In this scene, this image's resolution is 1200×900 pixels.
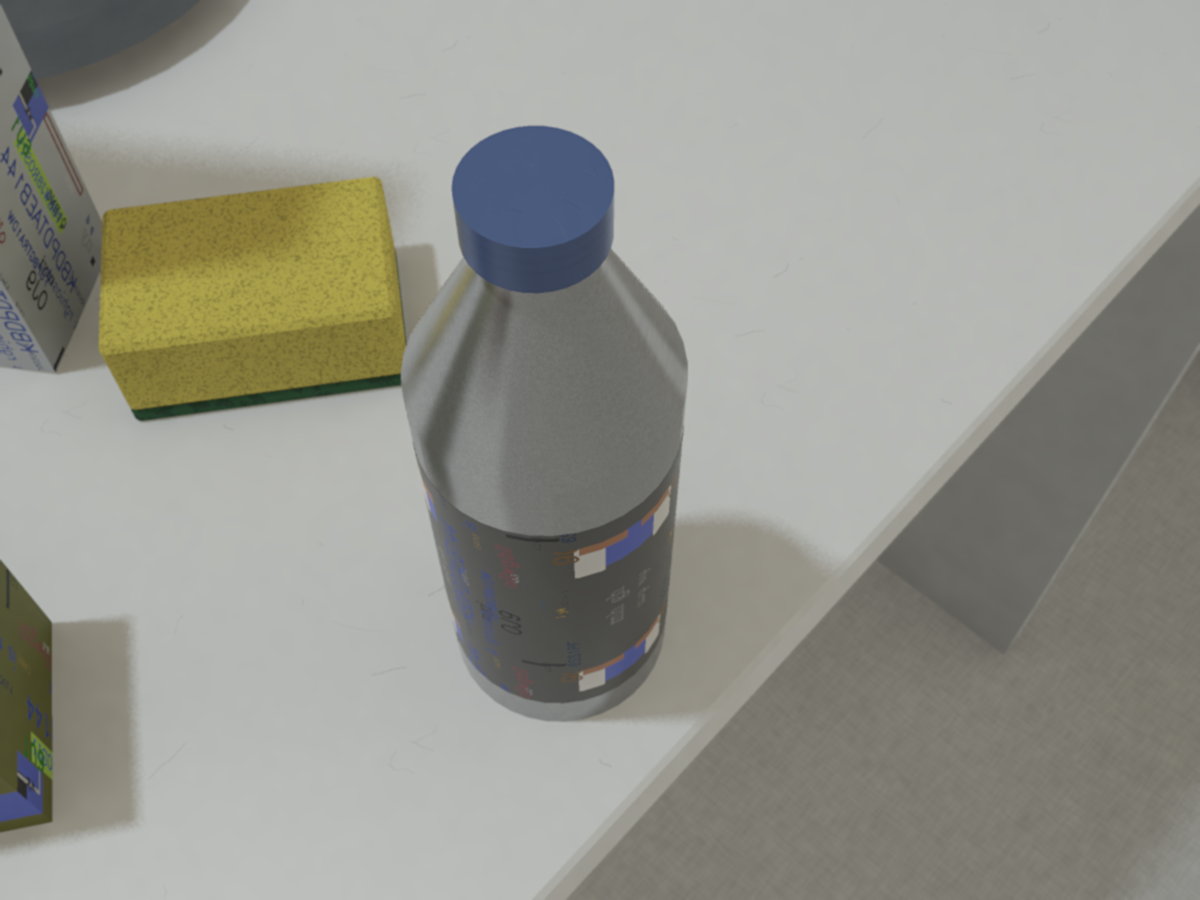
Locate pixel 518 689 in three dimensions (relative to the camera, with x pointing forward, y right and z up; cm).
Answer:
(38.4, -2.3, -6.7)

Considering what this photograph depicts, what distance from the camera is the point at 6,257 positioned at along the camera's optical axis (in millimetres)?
424

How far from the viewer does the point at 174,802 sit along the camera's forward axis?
1.275ft

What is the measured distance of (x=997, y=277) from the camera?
19.15 inches

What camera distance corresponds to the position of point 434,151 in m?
0.52

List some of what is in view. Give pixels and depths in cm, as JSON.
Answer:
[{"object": "sponge", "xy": [251, 298], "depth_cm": 43.1}]

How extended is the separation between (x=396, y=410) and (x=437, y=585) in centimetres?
6.7

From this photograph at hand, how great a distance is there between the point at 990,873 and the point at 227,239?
35.10 inches

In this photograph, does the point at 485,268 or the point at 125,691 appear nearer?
the point at 485,268

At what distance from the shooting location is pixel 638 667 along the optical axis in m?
0.39

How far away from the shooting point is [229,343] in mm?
427

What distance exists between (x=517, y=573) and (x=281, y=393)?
16.7cm

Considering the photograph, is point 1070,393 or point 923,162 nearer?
point 923,162

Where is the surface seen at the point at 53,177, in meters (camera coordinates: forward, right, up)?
(0.446, -0.177, 0.088)

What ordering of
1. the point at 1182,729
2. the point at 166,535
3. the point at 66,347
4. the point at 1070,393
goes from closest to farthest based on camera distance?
the point at 166,535 < the point at 66,347 < the point at 1070,393 < the point at 1182,729

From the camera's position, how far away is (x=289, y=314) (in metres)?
0.43

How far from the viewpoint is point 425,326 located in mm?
291

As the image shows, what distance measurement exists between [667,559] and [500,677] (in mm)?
63
